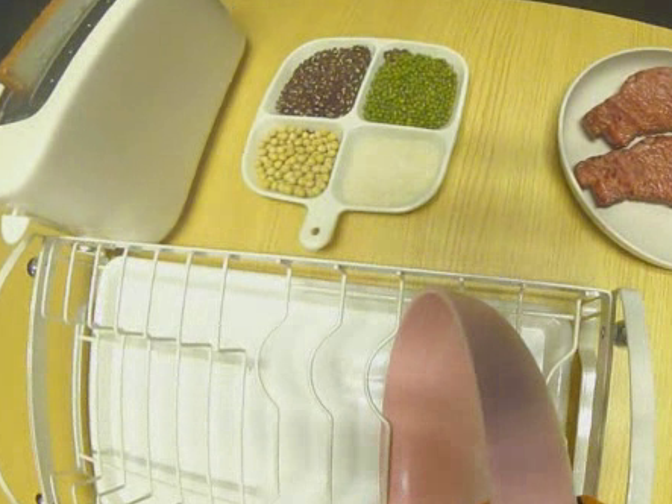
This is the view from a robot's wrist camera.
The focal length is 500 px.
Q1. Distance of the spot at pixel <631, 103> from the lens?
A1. Roughly 318 mm

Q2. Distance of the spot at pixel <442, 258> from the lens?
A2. Roughly 336 mm

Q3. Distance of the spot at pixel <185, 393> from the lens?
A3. Roughly 347 mm

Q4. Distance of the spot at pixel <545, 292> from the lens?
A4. Roughly 302 mm

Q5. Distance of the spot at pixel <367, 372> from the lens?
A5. Roughly 315 mm

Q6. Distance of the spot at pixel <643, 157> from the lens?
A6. Roughly 304 mm

